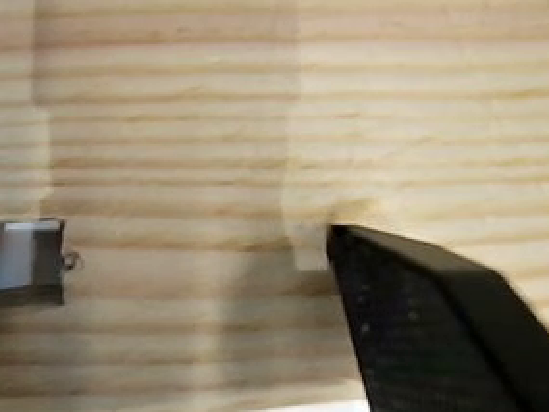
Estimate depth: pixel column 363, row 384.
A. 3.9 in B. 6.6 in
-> A.
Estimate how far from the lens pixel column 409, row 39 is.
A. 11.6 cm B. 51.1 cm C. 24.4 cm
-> A.
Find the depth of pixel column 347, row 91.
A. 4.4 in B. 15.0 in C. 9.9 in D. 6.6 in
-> A.
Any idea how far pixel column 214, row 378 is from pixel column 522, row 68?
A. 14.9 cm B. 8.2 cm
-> B.
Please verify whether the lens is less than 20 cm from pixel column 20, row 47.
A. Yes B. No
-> A.
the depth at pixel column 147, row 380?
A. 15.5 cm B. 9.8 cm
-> B.
